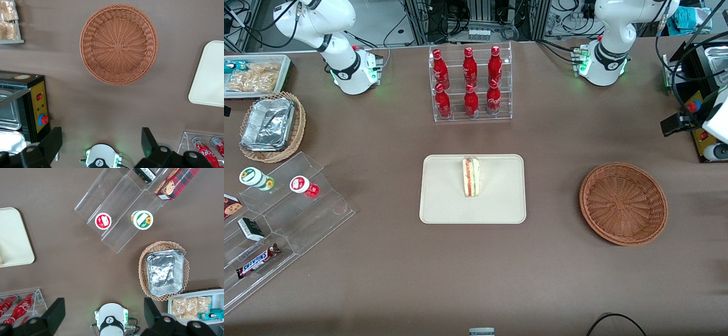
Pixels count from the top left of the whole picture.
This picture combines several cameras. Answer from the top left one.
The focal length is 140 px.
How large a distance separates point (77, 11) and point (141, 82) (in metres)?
0.390

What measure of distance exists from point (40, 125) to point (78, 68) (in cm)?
32.8

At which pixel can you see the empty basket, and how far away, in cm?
[119,44], 54.4 cm

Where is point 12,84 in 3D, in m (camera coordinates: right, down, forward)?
(-0.397, -0.008, 0.531)

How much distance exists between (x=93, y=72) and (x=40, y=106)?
30.8 centimetres

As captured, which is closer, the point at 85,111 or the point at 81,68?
the point at 81,68

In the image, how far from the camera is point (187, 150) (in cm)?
69.3

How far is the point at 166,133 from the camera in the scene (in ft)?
2.215

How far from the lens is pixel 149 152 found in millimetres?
117

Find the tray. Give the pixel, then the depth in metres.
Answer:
(210, 77), 0.556 metres

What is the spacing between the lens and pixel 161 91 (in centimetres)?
60.2

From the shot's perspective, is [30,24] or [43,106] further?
[43,106]

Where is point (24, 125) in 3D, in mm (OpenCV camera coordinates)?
(-389, 176, 595)

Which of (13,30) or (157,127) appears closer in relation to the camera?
(13,30)

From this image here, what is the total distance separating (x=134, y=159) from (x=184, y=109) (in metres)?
0.390

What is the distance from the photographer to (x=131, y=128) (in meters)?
0.688

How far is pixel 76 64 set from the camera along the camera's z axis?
601 mm

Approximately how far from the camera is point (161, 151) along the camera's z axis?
0.333 feet

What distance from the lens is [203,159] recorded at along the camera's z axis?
93 millimetres
